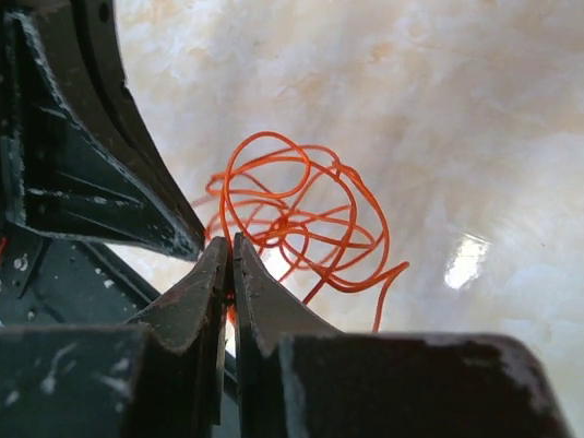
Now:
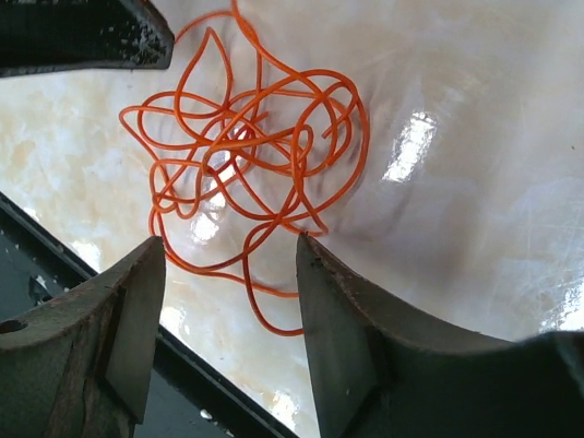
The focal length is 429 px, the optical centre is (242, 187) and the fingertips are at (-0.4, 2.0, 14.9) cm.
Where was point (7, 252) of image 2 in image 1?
[125, 311]
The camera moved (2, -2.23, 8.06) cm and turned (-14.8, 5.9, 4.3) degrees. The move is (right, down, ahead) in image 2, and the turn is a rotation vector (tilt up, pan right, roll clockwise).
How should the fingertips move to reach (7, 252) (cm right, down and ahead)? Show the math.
Match in image 1: (125, 311)
Lens distortion: small
Without the rotation = (125, 311) rotated by (14.8, -5.9, -4.3) degrees = (88, 209)
Disparity in x = 88 - 7 = 81 px
Pixels from centre = 88 - 242 = -154 px
Depth = (focal length × move right - pixels from centre × move ahead) / disparity = (429 × 2 - (-154) × 8.06) / 81 = (858 - (-1241.24)) / 81 = 2099.24 / 81 = 25.9 cm
Right of the camera ≈ -14.4 cm
Down from the camera ≈ 4.0 cm
Offset = (right, down, depth) - fingertips = (-14.4, 4.0, 25.9) - (-0.4, 2.0, 14.9) = (-14.0, 2.0, 11.0) cm
Is that point where the fingertips would close? no
